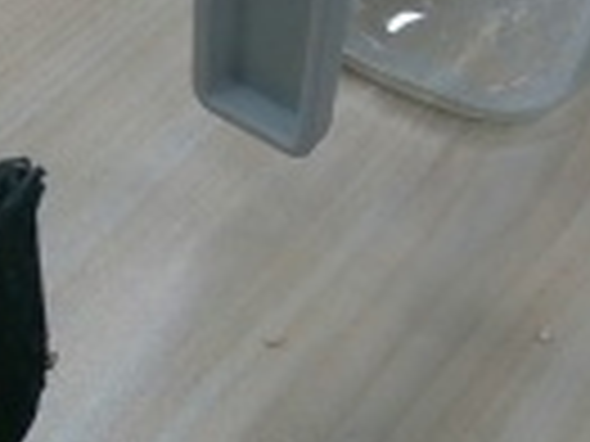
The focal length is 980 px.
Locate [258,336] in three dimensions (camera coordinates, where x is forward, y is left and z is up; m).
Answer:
(0.157, 0.006, -0.018)

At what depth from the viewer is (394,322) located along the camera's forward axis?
15.9cm

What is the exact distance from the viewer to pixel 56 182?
0.563 ft

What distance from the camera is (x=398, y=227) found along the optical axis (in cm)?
17.0

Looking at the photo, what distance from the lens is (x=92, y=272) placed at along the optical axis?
0.16 m

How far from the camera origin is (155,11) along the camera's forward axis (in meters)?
0.20

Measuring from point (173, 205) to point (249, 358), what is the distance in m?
0.03

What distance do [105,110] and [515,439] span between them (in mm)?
92

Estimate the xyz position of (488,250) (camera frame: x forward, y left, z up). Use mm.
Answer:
(168, -33, -5)

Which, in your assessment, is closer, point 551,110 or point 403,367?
point 403,367

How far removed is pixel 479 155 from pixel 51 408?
87mm

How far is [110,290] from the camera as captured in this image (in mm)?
160

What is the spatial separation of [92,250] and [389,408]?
5.5 cm

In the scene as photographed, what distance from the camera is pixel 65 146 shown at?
176 mm

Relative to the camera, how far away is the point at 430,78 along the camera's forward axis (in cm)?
18.0

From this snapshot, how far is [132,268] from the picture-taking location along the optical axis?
163 mm

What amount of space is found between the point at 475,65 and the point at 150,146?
0.199ft

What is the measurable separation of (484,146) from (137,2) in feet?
0.25

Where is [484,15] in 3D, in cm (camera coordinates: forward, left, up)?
(16.6, -3.3, 3.6)
